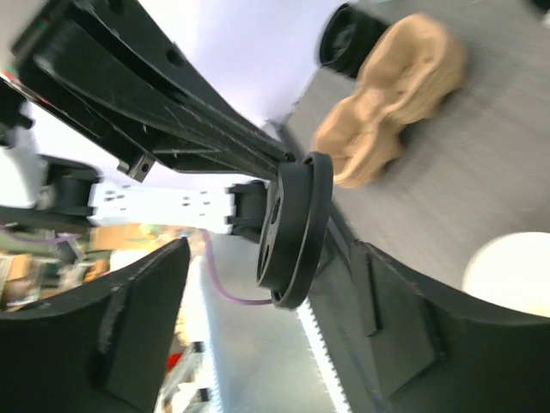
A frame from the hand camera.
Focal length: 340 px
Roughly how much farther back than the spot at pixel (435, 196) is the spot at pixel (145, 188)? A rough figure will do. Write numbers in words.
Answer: Eight centimetres
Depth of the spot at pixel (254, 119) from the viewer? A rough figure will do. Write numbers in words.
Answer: Seventy-nine centimetres
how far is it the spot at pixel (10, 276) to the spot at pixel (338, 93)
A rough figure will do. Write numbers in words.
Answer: Four hundred eighteen centimetres
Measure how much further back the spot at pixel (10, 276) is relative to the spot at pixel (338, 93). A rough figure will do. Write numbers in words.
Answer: Two hundred eighty-eight centimetres
